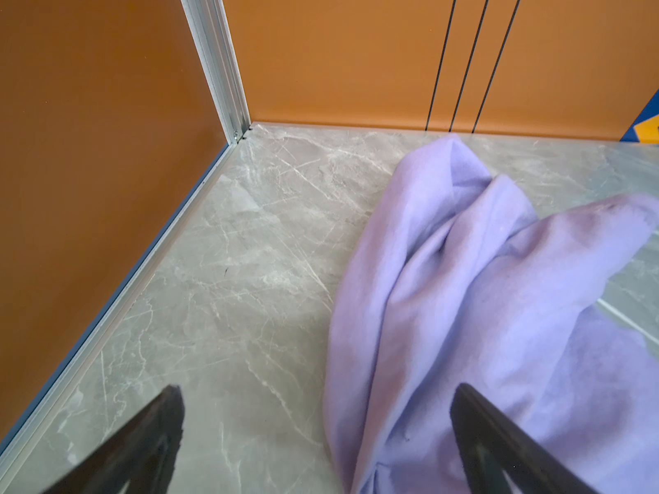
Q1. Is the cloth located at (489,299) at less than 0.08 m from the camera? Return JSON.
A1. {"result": false}

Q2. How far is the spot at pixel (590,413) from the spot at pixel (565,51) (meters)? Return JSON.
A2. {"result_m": 0.42}

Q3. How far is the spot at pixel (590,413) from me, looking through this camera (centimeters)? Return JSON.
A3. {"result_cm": 15}

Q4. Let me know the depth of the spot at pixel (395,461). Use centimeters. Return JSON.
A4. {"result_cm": 17}

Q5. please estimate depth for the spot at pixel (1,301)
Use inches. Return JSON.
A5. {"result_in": 9}

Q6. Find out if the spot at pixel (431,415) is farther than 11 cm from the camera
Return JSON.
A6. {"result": true}

